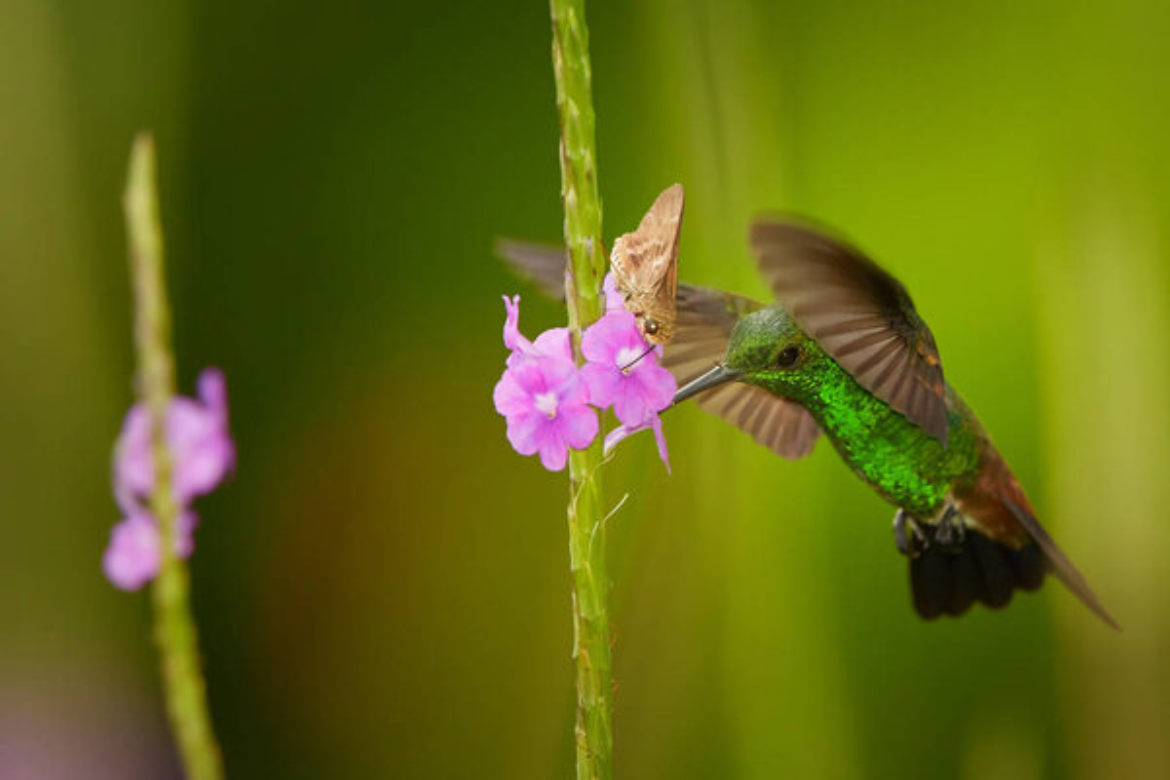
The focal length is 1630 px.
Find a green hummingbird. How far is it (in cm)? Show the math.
Pixel: (862, 410)
Edges: (500, 246), (1114, 626)
Span in pixels = sqrt((1114 - 500)^2 + (626 - 246)^2) = 722 px
True span: about 14.3 cm
Depth = focal length * true span / span in pixels = 1630 * 14.3 / 722 = 32.3 cm
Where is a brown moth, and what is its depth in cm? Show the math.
Pixel: (652, 266)
Edges: (646, 338), (663, 190)
Span in pixels = sqrt((663 - 646)^2 + (338 - 190)^2) = 149 px
True span: about 2.4 cm
Depth = focal length * true span / span in pixels = 1630 * 2.4 / 149 = 26.3 cm
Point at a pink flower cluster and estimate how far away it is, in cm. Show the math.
Pixel: (188, 478)
Edges: (116, 585), (217, 369)
Span in pixels = sqrt((217 - 116)^2 + (585 - 369)^2) = 238 px
True span: about 4.2 cm
Depth = focal length * true span / span in pixels = 1630 * 4.2 / 238 = 28.8 cm
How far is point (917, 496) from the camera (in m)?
0.34
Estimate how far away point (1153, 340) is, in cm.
39.2
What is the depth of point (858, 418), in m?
0.33
